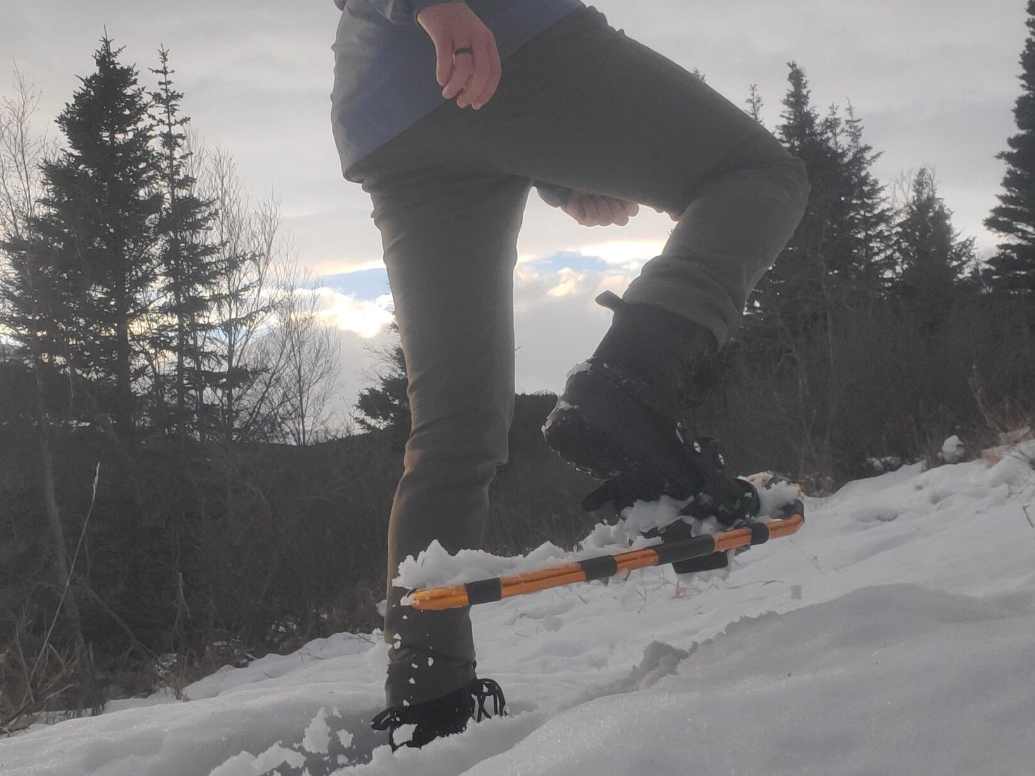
> Tell me how far into the scene the black boot seen at (636, 408) sits, measured from the camera. (in meters)
1.49 m
> What's the distance to the snowshoe seen at (656, 546) from the camera position, in meters?
1.53 m
> the depth at point (673, 467), in meters?
1.56 m
